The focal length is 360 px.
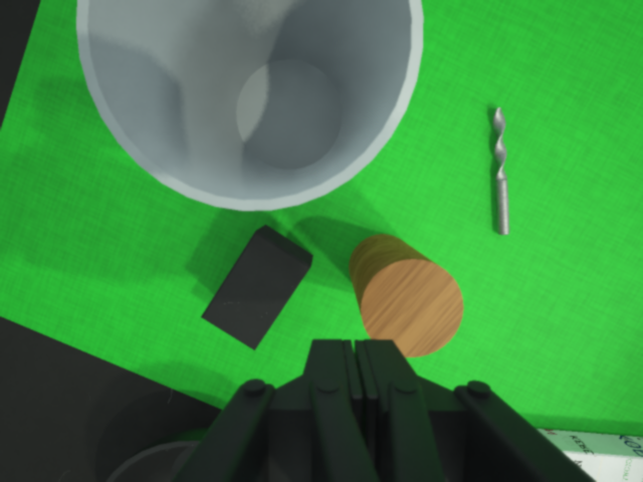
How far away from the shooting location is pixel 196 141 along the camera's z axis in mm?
141

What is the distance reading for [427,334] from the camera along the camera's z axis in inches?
5.52

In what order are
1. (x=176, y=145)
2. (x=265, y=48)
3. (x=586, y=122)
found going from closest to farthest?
(x=176, y=145), (x=265, y=48), (x=586, y=122)

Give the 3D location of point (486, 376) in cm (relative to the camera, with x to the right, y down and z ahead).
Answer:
(10.1, 8.3, 22.2)

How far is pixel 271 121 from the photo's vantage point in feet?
0.650

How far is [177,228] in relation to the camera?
8.33 inches

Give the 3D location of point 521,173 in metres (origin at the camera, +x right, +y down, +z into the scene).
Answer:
(0.113, -0.038, 0.205)

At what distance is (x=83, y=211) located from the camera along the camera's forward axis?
0.211 metres

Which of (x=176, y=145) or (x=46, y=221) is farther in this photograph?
(x=46, y=221)

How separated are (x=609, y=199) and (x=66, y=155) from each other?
31.0 centimetres

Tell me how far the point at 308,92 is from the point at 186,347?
0.166 m

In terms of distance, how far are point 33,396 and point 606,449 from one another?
0.349 meters

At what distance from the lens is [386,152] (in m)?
0.204

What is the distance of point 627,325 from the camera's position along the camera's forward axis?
8.53 inches

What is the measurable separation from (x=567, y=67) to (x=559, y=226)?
8.6 cm

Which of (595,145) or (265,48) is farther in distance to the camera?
(595,145)

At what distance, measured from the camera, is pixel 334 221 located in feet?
0.688

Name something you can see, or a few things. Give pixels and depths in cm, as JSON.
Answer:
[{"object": "block", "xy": [258, 286], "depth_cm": 18.2}, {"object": "cylinder", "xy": [404, 295], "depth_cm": 13.8}, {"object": "cup", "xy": [251, 90], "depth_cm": 19.6}]
